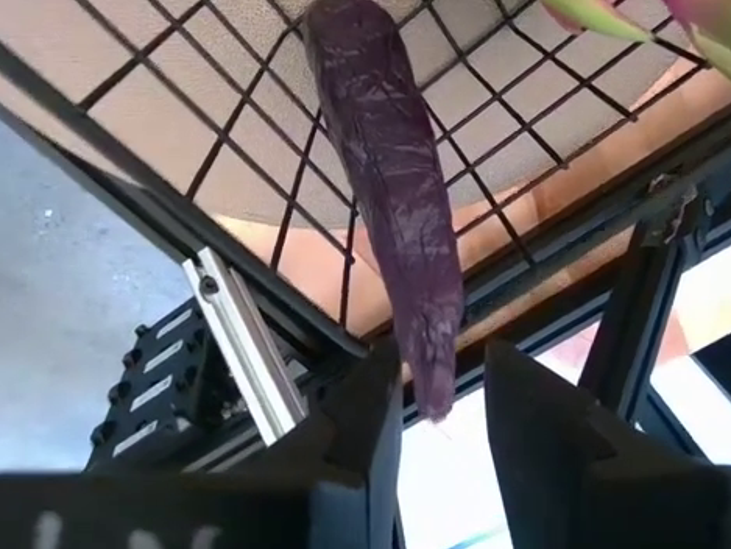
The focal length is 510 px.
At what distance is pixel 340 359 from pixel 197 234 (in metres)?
0.12

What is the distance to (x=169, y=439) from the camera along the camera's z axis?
35.1 cm

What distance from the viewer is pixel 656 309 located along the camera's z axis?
0.694ft

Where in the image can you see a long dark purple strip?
(401, 212)

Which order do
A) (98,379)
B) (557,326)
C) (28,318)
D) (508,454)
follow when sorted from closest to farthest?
(508,454) < (557,326) < (28,318) < (98,379)

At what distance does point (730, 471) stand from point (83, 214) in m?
1.16

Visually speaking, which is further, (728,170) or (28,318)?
(28,318)

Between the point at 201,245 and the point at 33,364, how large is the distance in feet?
3.98

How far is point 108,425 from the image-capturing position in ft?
1.32

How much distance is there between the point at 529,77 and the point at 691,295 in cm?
20.0

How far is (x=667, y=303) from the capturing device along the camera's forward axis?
0.21m

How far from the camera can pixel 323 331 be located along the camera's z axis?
30.8cm

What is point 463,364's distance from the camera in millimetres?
315

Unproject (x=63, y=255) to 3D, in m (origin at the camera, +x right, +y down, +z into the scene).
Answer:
(-0.627, -0.040, 1.068)

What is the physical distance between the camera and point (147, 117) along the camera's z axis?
229mm

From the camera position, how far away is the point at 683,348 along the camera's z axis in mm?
351

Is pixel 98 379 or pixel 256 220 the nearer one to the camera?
pixel 256 220

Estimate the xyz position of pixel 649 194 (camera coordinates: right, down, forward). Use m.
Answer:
(0.145, -0.041, 0.247)
